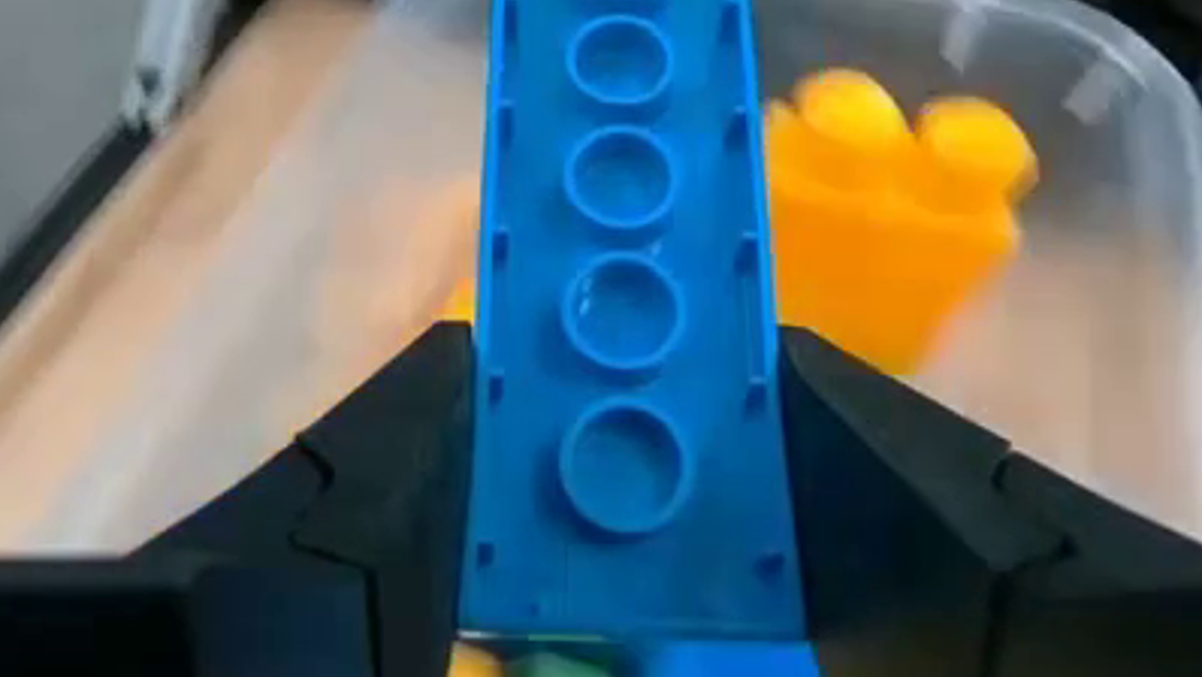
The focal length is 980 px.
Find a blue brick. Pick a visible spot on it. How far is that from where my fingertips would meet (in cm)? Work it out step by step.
Where the fingertips would meet: at (624, 365), depth ~ 10.9 cm
Blue brick: at (632, 542), depth ~ 9.4 cm
Ahead = object depth - fingertip depth = 9.4 - 10.9 = -1.5 cm
Right of the fingertips ~ -0.1 cm
Down from the fingertips ~ 1.5 cm
Straight-line distance = sqrt(ahead**2 + right**2 + down**2) = sqrt((-1.5)**2 + (-0.1)**2 + 1.5**2) = 2.1 cm
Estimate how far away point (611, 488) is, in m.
0.096
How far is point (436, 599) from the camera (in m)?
0.080
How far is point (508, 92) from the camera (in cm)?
11.9
